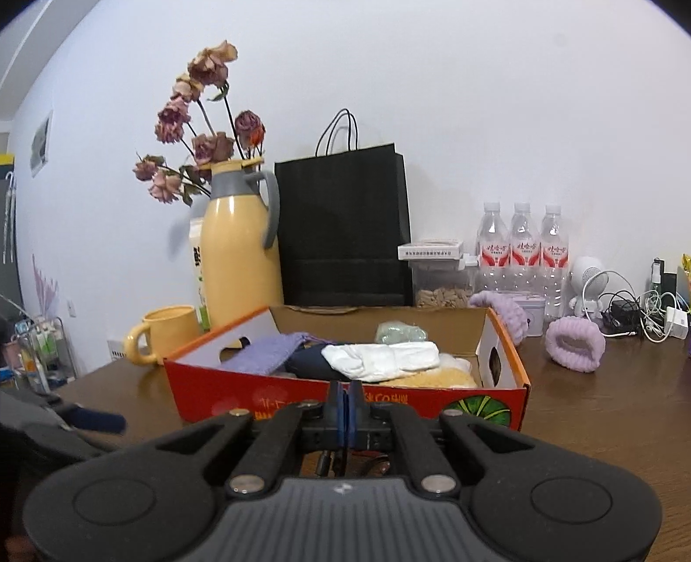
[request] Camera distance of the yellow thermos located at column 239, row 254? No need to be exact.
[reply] 19 inches
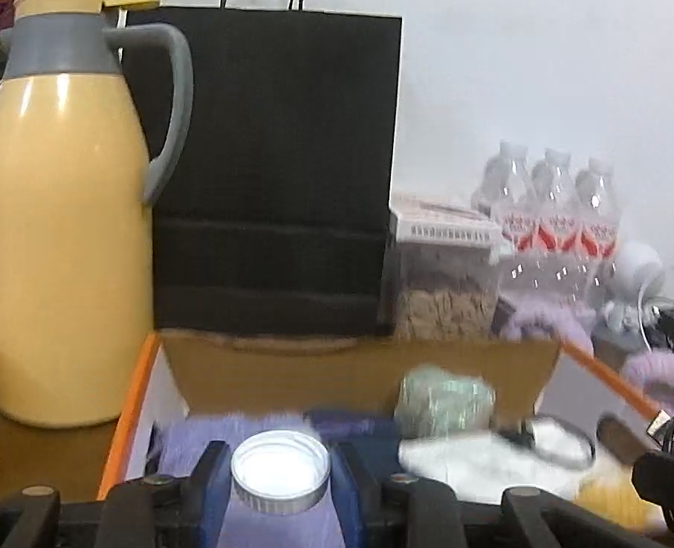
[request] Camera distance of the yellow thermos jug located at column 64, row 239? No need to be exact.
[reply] 13 inches
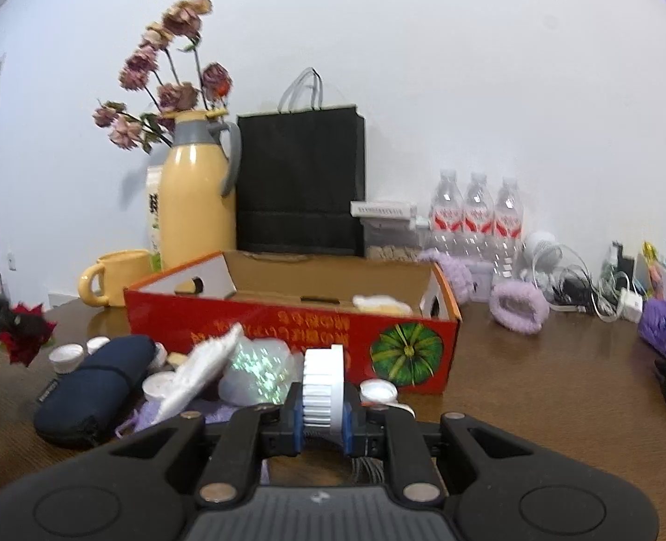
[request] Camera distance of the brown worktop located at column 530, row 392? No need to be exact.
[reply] 11 inches
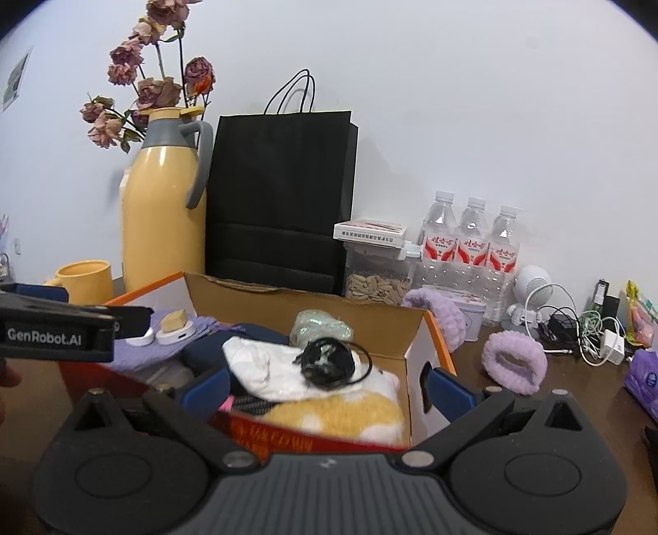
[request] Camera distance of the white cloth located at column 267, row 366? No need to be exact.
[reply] 8 inches
